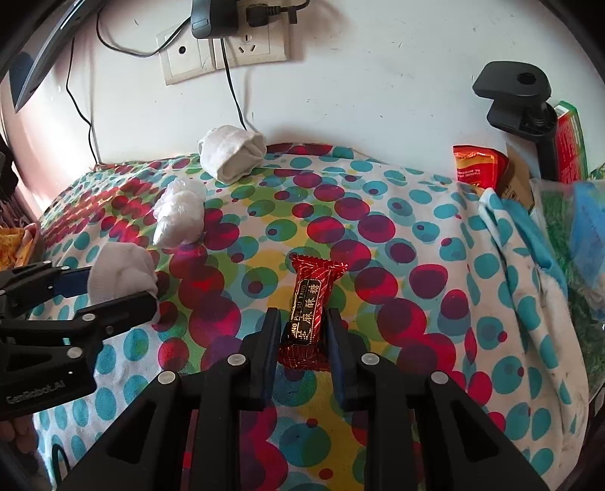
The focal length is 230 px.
<question>Tell me which of point (317, 204) and point (260, 317) sits nearer to the lens.</question>
<answer>Point (260, 317).</answer>
<question>camera to point (180, 355) distance pls</question>
<answer>4.6 inches.</answer>
<question>How far away does point (304, 418) sit from the point where this was shot?</question>
<answer>3.7 inches.</answer>
<question>How big is the depth gap between point (309, 232) and point (282, 372)?</question>
<answer>2.5 inches.</answer>
<question>What depth does the camera see point (466, 291) at?</question>
<answer>4.7 inches.</answer>
<question>How far is point (309, 232) away from point (180, 355)?</question>
<answer>4.9 inches.</answer>
